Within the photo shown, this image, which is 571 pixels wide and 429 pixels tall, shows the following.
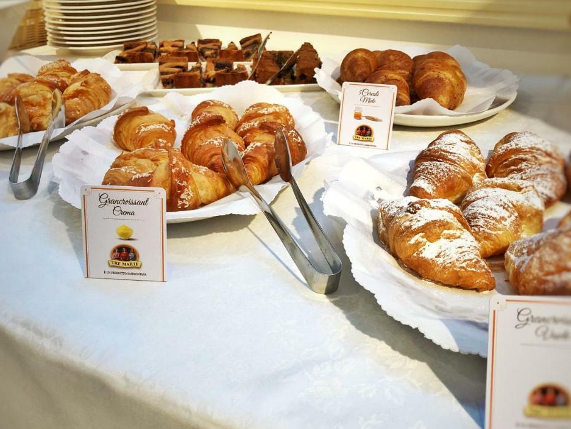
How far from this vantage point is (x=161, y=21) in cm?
162

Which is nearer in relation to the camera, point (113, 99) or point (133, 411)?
point (133, 411)

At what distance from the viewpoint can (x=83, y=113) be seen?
1.11 m

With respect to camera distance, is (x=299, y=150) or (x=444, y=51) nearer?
(x=299, y=150)

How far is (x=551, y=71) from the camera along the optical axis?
15.0 inches

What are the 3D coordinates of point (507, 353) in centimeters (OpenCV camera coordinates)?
(18, 11, 47)

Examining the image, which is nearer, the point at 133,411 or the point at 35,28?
the point at 133,411

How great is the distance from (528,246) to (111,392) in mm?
457

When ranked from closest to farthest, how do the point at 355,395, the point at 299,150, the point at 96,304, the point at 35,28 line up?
the point at 355,395 → the point at 96,304 → the point at 35,28 → the point at 299,150

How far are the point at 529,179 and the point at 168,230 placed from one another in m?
0.49

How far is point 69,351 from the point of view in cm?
62

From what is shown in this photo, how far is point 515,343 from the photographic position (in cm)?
47

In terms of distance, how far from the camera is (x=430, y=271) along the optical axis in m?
0.67

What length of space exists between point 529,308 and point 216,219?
525 millimetres

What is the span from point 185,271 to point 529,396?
1.47ft

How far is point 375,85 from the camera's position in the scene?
1.13 m

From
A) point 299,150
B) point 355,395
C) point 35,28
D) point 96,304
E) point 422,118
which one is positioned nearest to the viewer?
point 355,395

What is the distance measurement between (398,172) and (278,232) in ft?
0.91

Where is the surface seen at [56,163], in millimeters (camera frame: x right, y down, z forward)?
(-356, -79, 889)

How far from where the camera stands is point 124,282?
0.73m

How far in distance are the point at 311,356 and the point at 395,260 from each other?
0.58ft

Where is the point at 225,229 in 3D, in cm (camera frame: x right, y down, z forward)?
(-9, 2, 86)

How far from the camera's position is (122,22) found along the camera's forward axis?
1.44m
